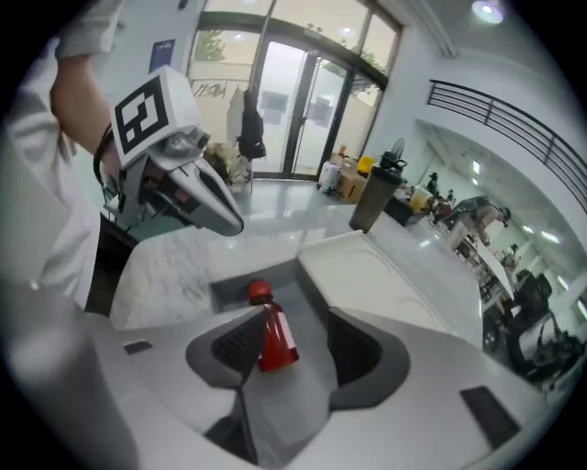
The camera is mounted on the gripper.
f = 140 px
Input: Does the surface at (181, 238) or the surface at (229, 227) sit farther from the camera? Answer in JSON.
Output: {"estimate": "surface at (181, 238)"}
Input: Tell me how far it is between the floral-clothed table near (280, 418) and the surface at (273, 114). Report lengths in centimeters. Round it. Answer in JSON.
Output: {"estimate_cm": null}
Input: Please tell me the depth of the box near (367, 274) as seen from the camera. Report lengths in centimeters. Round it. Answer in JSON.
Output: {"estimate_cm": 19}
Input: Is the surface at (414, 148) or is the surface at (370, 224) the farther one from the camera? Answer in JSON.
Output: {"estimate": "surface at (414, 148)"}
